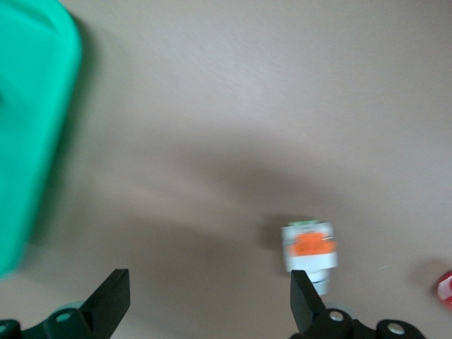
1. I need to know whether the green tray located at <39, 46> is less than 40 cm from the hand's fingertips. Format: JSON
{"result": true}
